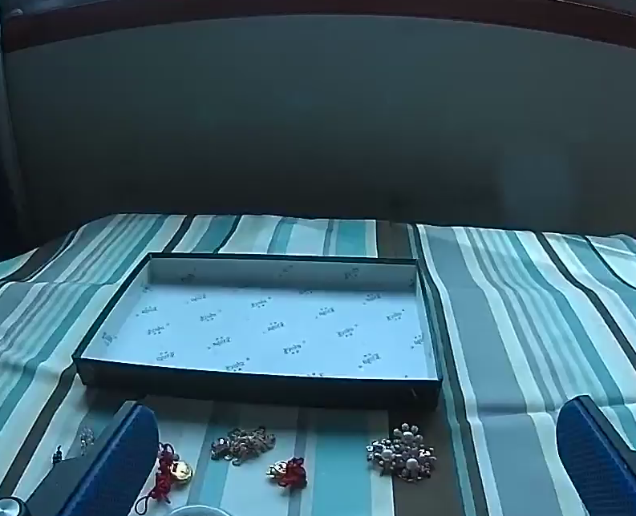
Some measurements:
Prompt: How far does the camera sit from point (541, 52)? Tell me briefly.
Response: The distance between the lens and point (541, 52) is 827 millimetres.

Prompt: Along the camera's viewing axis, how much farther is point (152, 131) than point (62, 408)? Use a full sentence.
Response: Relative to the camera, point (152, 131) is deeper than point (62, 408) by 569 millimetres.

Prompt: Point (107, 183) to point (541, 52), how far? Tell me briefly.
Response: Straight-line distance, point (107, 183) to point (541, 52): 954 millimetres.

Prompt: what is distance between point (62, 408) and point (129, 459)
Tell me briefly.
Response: Point (62, 408) and point (129, 459) sit about 366 millimetres from each other.

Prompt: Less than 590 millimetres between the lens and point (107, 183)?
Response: No.

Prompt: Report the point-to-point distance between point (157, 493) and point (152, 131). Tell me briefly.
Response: Point (157, 493) and point (152, 131) sit about 808 millimetres from each other.

